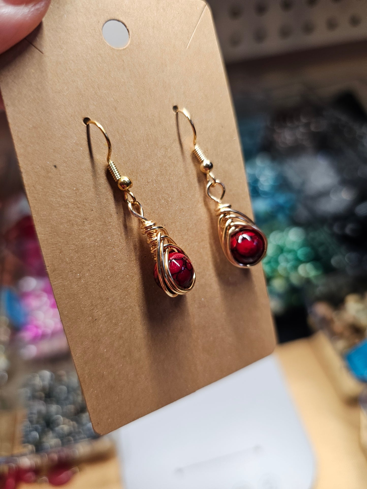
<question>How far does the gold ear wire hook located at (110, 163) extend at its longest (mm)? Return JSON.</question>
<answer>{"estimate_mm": 21}</answer>
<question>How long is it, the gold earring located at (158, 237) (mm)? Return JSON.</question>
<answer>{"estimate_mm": 43}</answer>
